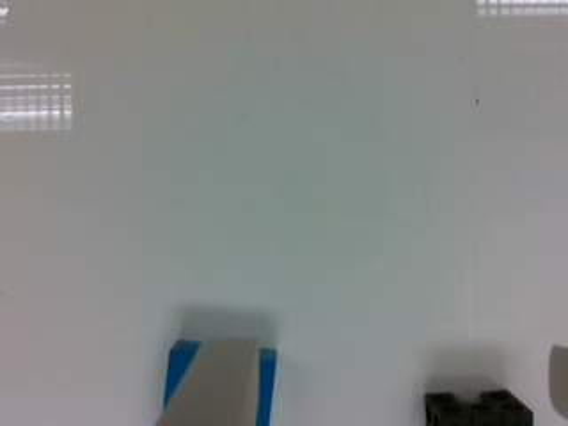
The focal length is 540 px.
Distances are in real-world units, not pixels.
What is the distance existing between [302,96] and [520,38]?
6.17 inches

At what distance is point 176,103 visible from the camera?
0.382m

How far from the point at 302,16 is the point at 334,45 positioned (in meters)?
0.030

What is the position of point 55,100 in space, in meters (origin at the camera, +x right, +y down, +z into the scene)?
(-0.160, -0.077, 0.382)

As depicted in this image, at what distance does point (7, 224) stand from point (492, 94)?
0.349m

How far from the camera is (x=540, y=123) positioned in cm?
38.2

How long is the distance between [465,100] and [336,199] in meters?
0.113

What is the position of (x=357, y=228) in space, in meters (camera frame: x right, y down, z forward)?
(0.051, 0.012, 0.383)

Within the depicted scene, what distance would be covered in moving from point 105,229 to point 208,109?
0.365 ft

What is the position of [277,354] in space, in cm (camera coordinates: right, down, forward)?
(-0.5, 10.0, 38.5)

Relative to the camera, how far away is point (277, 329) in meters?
0.385

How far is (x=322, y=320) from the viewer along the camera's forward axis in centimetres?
38.4

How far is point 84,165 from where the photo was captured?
0.383 metres

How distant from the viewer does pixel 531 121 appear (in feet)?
1.254

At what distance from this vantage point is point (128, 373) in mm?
385

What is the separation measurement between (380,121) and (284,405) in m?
0.211

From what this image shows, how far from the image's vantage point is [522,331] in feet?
1.262

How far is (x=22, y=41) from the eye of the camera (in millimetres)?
381
